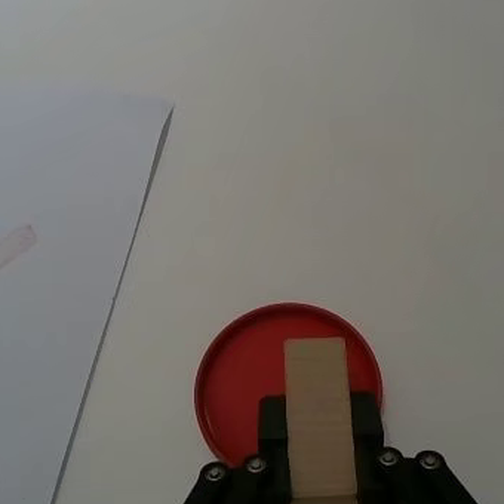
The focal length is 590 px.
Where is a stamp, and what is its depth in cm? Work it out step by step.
Position in the image: (316, 387)
Opposite edges: (286, 433), (351, 431)
Size in pixels = √((351 − 286)² + (433 − 431)²) = 65 px
True size ≈ 1.8 cm
Distance = focal length × true size ÷ size in pixels = 590 × 1.8 ÷ 65 = 16.3 cm
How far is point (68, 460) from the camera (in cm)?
20.3
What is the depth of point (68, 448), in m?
0.20
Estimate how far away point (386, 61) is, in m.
0.28
